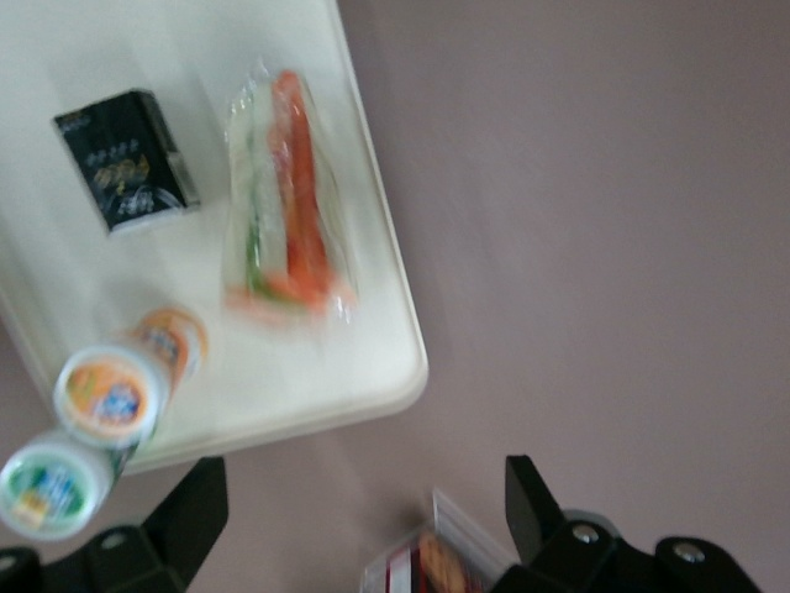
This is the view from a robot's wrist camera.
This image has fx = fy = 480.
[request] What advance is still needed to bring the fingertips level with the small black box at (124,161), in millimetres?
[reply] 135 millimetres
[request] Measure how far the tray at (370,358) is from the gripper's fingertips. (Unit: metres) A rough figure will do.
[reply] 0.19 metres
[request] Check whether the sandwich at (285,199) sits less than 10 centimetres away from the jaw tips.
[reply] no
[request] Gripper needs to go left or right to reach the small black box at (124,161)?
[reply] left
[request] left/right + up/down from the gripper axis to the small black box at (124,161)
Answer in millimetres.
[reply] 152 millimetres left, 116 millimetres up
